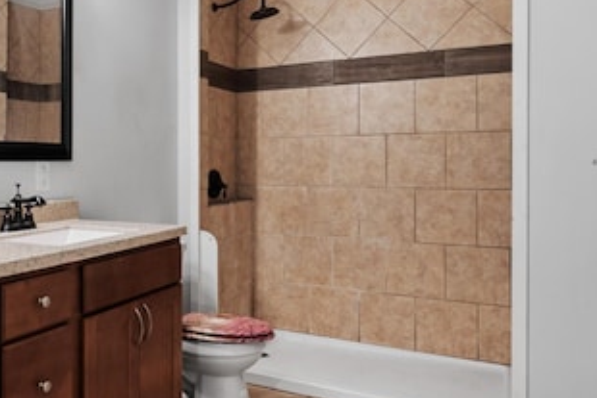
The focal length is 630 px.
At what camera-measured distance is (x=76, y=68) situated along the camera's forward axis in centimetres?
241

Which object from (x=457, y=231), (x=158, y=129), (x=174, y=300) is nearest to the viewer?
(x=174, y=300)

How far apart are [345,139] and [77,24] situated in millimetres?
1802

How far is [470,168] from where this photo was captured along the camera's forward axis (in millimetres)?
3513

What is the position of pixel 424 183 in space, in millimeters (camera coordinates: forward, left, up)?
(3601, -658, 94)

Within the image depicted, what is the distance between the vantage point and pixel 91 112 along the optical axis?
251 cm

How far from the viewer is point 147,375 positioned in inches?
80.7

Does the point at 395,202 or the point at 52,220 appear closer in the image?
the point at 52,220

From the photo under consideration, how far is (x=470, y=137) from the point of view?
138 inches

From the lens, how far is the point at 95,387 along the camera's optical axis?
1.78 metres

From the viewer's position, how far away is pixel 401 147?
3632 millimetres

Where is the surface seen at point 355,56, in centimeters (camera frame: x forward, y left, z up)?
(368, -31, 83)

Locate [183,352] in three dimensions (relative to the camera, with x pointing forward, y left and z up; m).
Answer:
(2.64, 0.49, -0.65)

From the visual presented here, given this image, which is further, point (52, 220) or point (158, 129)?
point (158, 129)

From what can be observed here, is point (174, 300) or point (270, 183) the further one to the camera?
point (270, 183)

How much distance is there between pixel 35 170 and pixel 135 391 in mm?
884

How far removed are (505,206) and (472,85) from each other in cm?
65

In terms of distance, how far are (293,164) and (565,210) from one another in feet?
5.27

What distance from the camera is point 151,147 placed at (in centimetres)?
295

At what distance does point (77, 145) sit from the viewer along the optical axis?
7.98 feet

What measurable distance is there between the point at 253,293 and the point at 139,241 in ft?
6.71

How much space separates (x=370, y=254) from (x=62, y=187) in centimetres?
194

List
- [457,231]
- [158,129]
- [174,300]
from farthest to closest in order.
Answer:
[457,231] → [158,129] → [174,300]
